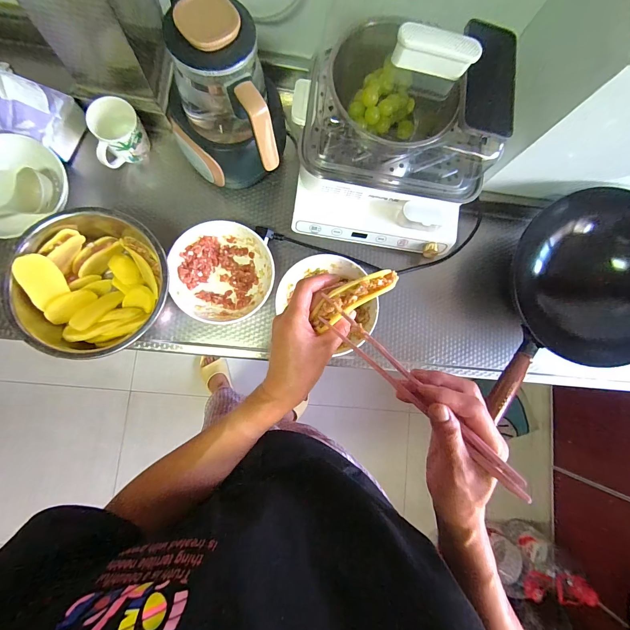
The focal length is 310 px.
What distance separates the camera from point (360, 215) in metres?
0.571

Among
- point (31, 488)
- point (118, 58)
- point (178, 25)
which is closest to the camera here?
point (178, 25)

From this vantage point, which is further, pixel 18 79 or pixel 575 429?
pixel 575 429

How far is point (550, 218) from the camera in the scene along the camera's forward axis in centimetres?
57.3

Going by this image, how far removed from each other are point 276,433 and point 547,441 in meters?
1.511

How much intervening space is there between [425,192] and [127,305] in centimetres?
55.0

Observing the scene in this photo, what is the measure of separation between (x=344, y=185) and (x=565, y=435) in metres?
1.904

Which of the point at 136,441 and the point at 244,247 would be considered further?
the point at 136,441

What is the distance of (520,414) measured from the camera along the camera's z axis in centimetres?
145.5

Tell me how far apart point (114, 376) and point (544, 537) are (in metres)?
1.937

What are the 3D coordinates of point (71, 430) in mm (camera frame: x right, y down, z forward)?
(-958, 454, 1237)

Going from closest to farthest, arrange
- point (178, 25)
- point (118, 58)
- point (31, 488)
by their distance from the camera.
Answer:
point (178, 25), point (118, 58), point (31, 488)

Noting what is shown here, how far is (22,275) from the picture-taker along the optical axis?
1.519 feet

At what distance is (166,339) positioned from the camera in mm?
567

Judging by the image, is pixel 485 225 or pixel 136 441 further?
pixel 136 441

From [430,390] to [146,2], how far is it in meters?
0.713

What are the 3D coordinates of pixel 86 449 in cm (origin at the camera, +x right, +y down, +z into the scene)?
(-87.7, 51.8, 121.0)

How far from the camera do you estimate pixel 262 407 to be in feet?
1.053

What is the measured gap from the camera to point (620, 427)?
4.359 ft

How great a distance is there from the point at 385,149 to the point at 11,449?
1661 millimetres

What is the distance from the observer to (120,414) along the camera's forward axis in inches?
49.38

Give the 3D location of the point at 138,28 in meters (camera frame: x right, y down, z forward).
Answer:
(-0.273, -0.443, 0.486)

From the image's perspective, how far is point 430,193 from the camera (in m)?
0.541
